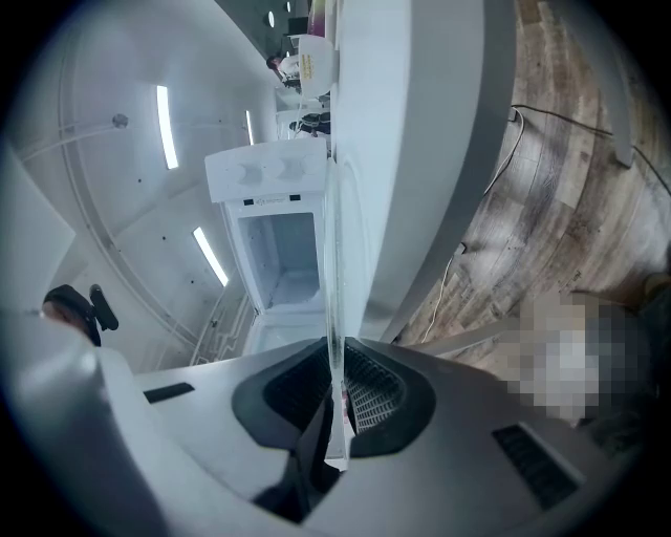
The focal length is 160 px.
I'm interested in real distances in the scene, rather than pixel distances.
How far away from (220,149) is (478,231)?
16.068 feet

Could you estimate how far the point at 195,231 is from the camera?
1.911 m

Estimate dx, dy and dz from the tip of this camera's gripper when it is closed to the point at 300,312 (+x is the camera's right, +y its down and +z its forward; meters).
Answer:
(-0.103, 0.083, 0.328)

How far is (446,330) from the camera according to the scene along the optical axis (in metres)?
0.889

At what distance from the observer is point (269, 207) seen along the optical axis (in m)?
0.301

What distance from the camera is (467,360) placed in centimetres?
67.7

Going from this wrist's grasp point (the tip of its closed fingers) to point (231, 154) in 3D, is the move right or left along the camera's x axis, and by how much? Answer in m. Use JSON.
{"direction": "left", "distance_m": 0.184}

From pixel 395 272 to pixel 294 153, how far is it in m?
0.272

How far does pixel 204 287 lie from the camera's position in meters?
2.840

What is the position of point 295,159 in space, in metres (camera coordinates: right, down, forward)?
(-0.075, -0.178, 0.236)

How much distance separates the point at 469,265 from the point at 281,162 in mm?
945

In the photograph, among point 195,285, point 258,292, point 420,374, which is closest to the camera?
point 420,374

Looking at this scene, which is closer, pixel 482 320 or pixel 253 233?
pixel 253 233

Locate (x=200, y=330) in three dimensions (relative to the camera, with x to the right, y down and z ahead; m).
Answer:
(-2.886, 1.391, 2.543)

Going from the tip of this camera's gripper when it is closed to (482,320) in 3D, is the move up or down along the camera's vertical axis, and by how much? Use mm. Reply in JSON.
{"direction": "down", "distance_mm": 230}

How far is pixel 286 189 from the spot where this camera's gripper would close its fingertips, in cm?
25.9

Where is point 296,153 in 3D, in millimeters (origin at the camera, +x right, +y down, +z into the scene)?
(-72, -187, 231)

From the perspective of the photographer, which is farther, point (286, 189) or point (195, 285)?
point (195, 285)

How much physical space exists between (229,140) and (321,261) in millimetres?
4989

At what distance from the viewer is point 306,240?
58.9 cm

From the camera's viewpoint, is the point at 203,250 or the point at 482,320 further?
the point at 203,250

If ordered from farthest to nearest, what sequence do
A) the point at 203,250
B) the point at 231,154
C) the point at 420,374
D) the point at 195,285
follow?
1. the point at 195,285
2. the point at 203,250
3. the point at 231,154
4. the point at 420,374

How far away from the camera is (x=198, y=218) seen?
2575 mm

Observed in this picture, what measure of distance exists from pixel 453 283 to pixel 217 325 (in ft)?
12.715

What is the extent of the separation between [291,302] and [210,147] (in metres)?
4.294

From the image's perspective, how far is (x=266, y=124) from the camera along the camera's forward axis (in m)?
3.260

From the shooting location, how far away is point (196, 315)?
249.9 cm
